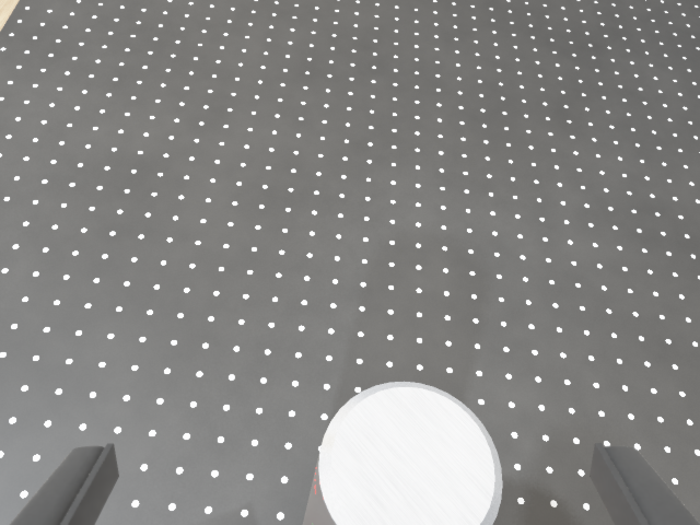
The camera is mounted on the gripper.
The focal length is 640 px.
distance camera the spot at 15,439
1) 21.5 inches
2) 13.0 inches
2) 13.0 inches
distance camera the spot at 560,422
1) 14.6 inches
2) 6.7 inches
3) 31.7 inches
1) 14.6 inches
distance camera the can at 405,462
1) 18.0 inches
2) 8.8 inches
2) 8.8 inches
distance camera the spot at 476,129
1) 40.2 inches
2) 57.2 inches
3) 28.3 inches
4) 19.9 inches
4) 19.9 inches
distance camera the spot at 319,238
1) 16.8 inches
2) 35.9 inches
1) 16.8 inches
